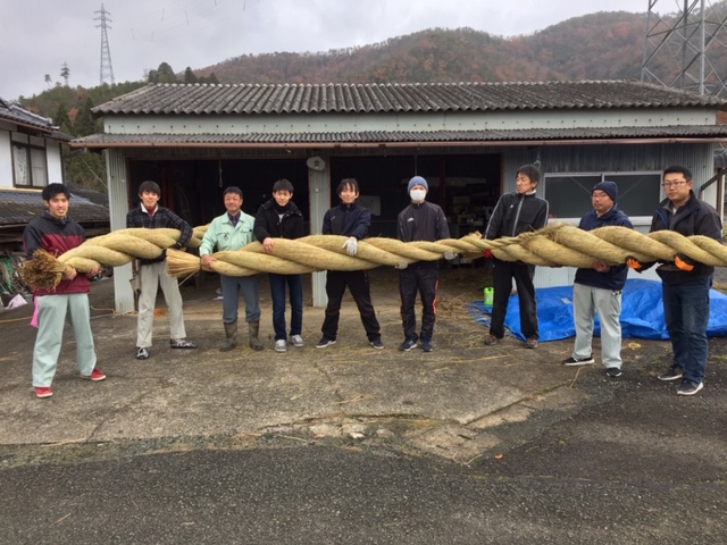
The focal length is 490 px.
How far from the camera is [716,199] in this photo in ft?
24.6

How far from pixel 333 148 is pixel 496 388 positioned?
13.6 ft

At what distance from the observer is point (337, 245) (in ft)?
13.7

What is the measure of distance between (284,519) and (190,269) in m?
2.47

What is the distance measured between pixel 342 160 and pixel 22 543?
10.8 metres

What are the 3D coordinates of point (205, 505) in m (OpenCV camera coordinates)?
(-0.72, 1.06, 2.23)

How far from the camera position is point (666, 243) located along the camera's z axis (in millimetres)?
3484

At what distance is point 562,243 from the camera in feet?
12.5

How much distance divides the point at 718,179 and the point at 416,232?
5.24 metres

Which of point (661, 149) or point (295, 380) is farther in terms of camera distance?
point (661, 149)

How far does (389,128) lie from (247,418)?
5.57m

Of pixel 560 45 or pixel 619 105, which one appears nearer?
pixel 619 105

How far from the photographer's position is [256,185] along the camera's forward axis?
12641mm

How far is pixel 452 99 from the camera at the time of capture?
8492mm

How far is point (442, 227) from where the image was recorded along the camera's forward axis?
4.49 metres

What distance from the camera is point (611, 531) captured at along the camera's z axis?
2012 millimetres

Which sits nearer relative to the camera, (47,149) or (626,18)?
(47,149)

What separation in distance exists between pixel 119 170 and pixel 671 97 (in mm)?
8707

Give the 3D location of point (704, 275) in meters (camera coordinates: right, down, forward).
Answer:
(2.44, 0.02, 3.51)

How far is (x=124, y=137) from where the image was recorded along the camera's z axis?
658 centimetres

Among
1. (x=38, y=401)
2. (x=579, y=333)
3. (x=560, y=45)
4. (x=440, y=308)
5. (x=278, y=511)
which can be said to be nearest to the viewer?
(x=278, y=511)

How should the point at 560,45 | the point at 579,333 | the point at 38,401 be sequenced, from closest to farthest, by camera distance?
the point at 38,401 < the point at 579,333 < the point at 560,45

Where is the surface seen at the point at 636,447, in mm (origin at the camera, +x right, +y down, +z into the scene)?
(1531, 983, 2754)
